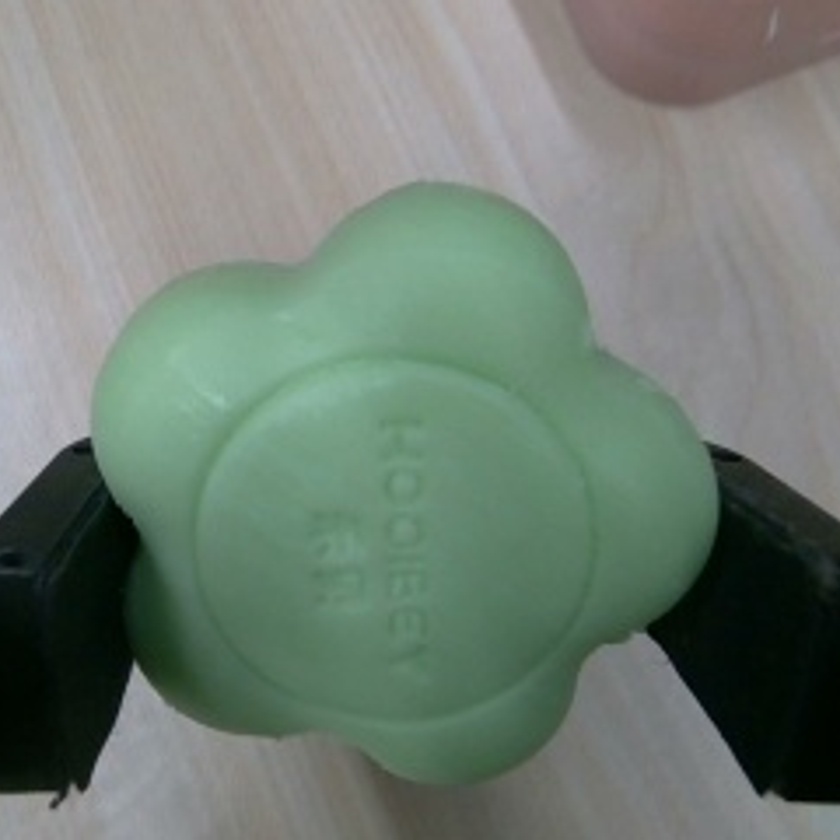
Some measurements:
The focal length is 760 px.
- Determine the physical width of the green flower-shaped soap.
- 5.6 cm wide.
- the depth at the green flower-shaped soap?
- Approximately 6.7 cm.
